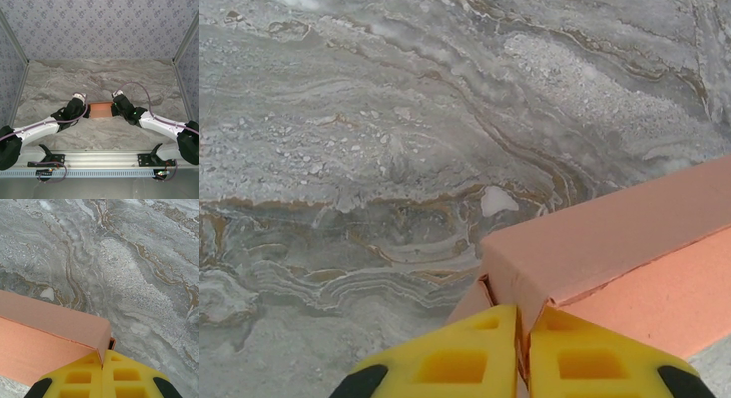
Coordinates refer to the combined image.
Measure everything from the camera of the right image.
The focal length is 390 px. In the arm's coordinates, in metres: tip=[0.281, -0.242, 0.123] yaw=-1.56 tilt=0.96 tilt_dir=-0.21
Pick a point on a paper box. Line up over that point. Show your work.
Paper box: pixel (662, 229)
Going straight down, the gripper lands at: (455, 353)
Gap right in the picture ≈ 0.036 m
Gap up in the picture ≈ 0.025 m
Picture right, in the arm's axes = (cos(yaw), sin(yaw)) = (cos(-1.56), sin(-1.56)) = (0.011, -1.000)
Picture up, in the arm's axes = (-sin(yaw), cos(yaw)) = (1.000, 0.011)
Move = gap right × picture right + gap up × picture up = 0.036 × (0.011, -1.000) + 0.025 × (1.000, 0.011) = (0.025, -0.036) m
New position = tip + move = (0.281, -0.242) + (0.025, -0.036) = (0.306, -0.278) m
Length of the move = √(0.025² + (-0.036)²) = 0.044 m
Lined up before the move (within 0.02 m)? 0.044 ≥ 0.02, so no
